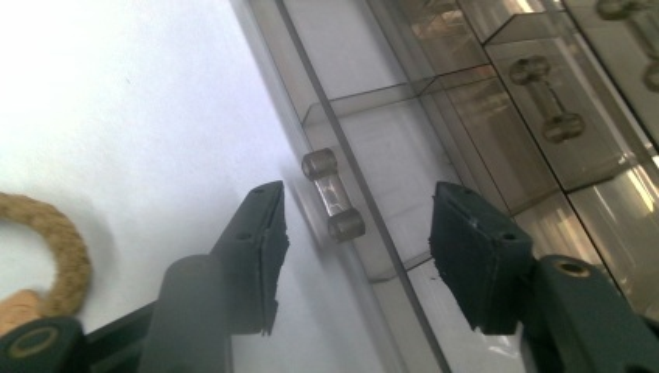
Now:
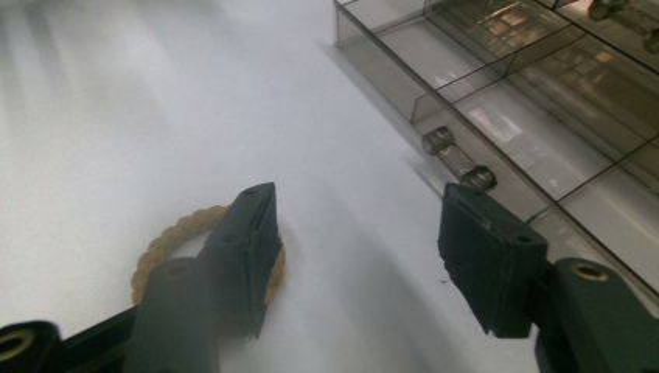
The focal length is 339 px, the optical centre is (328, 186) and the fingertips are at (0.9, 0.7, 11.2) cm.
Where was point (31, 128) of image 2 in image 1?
out of view
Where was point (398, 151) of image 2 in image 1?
[277, 157]
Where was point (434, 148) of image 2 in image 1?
[312, 174]
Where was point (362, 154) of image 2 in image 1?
[234, 151]
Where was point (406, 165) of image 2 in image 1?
[281, 177]
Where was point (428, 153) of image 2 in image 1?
[305, 175]
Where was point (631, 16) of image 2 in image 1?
[542, 92]
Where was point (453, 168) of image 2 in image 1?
[325, 202]
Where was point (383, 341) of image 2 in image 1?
out of view
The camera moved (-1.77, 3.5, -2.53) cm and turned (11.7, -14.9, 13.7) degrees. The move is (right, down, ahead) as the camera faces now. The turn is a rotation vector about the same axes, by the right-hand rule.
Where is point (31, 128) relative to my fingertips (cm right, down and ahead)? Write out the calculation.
Same point in image 1: out of view, so can't triangulate
Depth ~ 18.0 cm
Right of the camera = (x - centre x) * depth / focal length = (31 - 328) * 18.0 / 339 = -15.8 cm
Down from the camera = (y - centre y) * depth / focal length = (128 - 186) * 18.0 / 339 = -3.1 cm
From the fingertips = (right, down, depth) - fingertips = (-15.8, -3.1, 18.0) - (0.9, 0.7, 11.2) = (-16.7, -3.8, 6.8) cm
Would the fingertips close on that exact spot? no
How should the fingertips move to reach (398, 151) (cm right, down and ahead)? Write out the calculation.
Same point in image 1: (277, 157)
Lens distortion: small
With the camera's turn undone = (277, 157) rotated by (-11.7, 14.9, -13.7) degrees = (368, 229)
Disparity in y = 229 - 151 = 78 px
Pixels from centre = 229 - 186 = 43 px
Depth = (focal length * move down - pixels from centre * move ahead) / disparity = (339 * 3.5 - 43 * (-2.53)) / 78 = (1186.5 - (-108.79)) / 78 = 1295.29 / 78 = 16.6 cm
Right of the camera = (x - centre x) * depth / focal length = (398 - 328) * 16.6 / 339 = 3.4 cm
Down from the camera = (y - centre y) * depth / focal length = (151 - 186) * 16.6 / 339 = -1.7 cm
From the fingertips = (right, down, depth) - fingertips = (3.4, -1.7, 16.6) - (0.9, 0.7, 11.2) = (2.5, -2.4, 5.4) cm
Would the fingertips close on that exact spot? no
